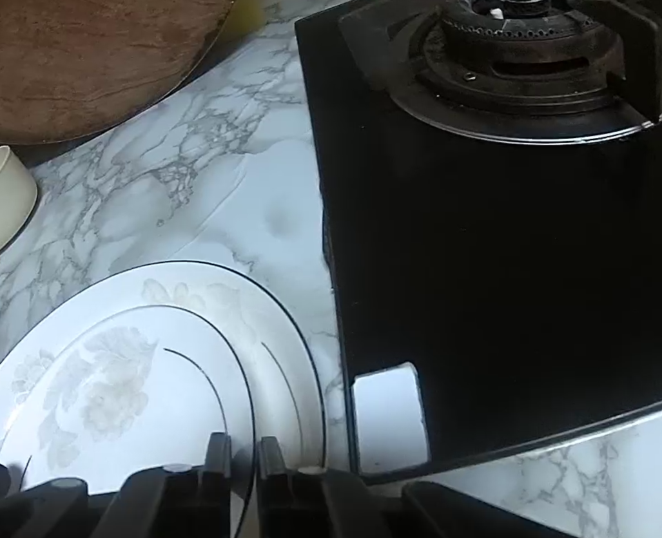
1. What depth would a depth sensor at the camera report for the black gas hob near x=565, y=188, in centimetres?
20.8
2. What depth would a depth sensor at the camera report for pixel x=128, y=353, in centimetres?
21.2
3. What depth would a depth sensor at the camera report for pixel x=1, y=366, in centimetres?
21.9
